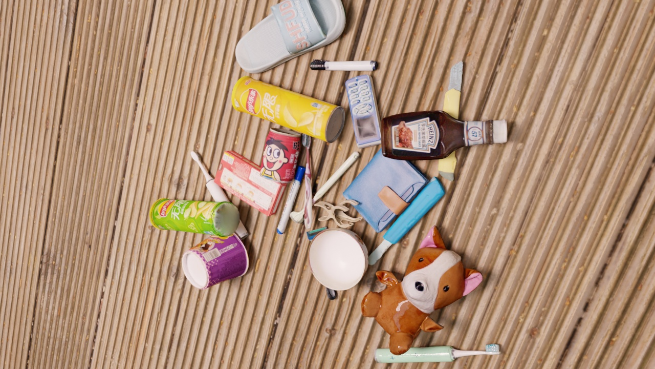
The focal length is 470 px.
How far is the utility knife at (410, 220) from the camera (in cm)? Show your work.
Edge pixels: (440, 182), (369, 264)
Actual size parallel to the image plane ≈ 19.3 cm
Size in the image = √((440 - 369)² + (264 - 182)²) = 108 px
Distance = focal length · actual size / size in the image = 470 · 19.3 / 108 = 84.0 cm
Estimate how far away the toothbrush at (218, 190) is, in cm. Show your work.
Edge pixels: (192, 151), (244, 238)
Actual size parallel to the image plane ≈ 21.6 cm
Size in the image = √((244 - 192)² + (238 - 151)²) = 101 px
Distance = focal length · actual size / size in the image = 470 · 21.6 / 101 = 100.5 cm
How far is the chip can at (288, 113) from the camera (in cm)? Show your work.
Edge pixels: (232, 90), (343, 127)
Actual size parallel to the image plane ≈ 21.8 cm
Size in the image = √((343 - 232)² + (127 - 90)²) = 117 px
Distance = focal length · actual size / size in the image = 470 · 21.8 / 117 = 87.6 cm
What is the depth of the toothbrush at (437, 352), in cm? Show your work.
Edge pixels: (374, 357), (500, 351)
Actual size parallel to the image plane ≈ 22.1 cm
Size in the image = √((500 - 374)² + (357 - 351)²) = 126 px
Distance = focal length · actual size / size in the image = 470 · 22.1 / 126 = 82.4 cm
